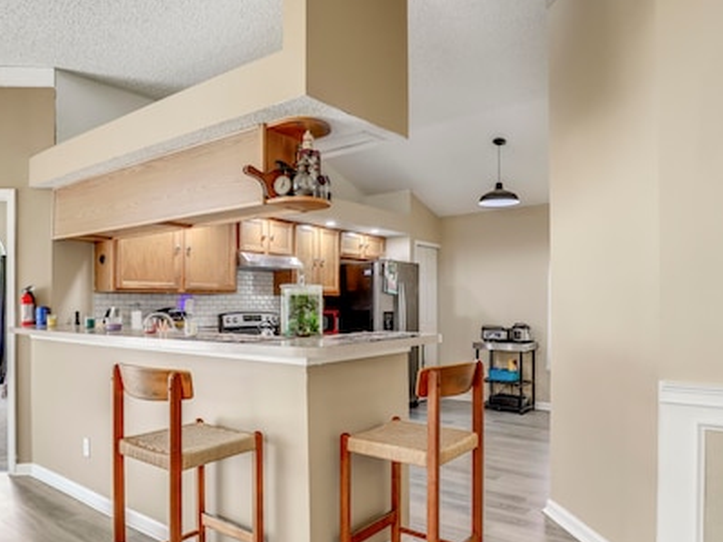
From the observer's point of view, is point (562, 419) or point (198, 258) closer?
point (562, 419)

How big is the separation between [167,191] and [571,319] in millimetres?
2426

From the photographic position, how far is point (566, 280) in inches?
123

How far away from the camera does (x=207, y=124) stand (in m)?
2.64

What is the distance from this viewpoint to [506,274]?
272 inches

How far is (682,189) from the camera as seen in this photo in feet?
7.71

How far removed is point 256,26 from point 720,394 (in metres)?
3.20

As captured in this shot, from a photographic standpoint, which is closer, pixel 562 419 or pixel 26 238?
pixel 562 419

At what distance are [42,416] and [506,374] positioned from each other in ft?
15.9

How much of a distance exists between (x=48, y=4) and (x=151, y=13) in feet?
1.91

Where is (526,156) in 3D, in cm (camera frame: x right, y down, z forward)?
(171, -118, 584)

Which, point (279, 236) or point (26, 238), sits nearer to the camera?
point (26, 238)

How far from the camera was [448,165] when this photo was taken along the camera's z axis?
20.5 feet

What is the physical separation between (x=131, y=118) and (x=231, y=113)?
95 centimetres

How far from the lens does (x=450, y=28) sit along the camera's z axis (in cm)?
356

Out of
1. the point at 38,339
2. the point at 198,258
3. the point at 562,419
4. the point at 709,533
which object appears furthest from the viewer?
the point at 198,258

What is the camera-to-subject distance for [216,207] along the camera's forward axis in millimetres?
2824

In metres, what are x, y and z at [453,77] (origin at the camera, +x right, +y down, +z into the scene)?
(0.71, -1.51, 4.35)

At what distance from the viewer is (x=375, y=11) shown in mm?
2678

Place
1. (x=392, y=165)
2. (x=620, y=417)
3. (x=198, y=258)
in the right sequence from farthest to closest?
(x=392, y=165)
(x=198, y=258)
(x=620, y=417)

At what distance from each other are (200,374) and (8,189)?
2.50 metres

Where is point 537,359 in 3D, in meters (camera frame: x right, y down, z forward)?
(2.11, 1.09, 6.61)

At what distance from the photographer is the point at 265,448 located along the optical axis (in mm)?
2312
